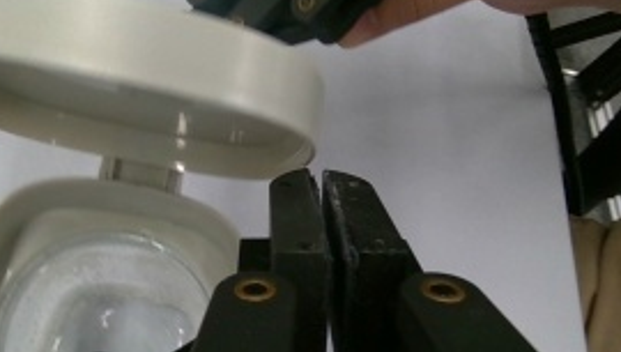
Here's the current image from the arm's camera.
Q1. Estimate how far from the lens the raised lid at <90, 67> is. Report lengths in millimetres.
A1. About 84 millimetres from the camera.

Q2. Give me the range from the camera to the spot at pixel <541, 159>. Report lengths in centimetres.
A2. It's about 32.6 centimetres away.

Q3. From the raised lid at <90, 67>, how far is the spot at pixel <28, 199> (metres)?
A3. 0.061 metres

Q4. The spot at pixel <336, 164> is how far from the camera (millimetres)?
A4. Approximately 280 millimetres.

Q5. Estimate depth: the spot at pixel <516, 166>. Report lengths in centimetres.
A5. The camera is 31.8 centimetres from the spot at pixel <516, 166>.

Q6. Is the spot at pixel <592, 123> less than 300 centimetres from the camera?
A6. Yes

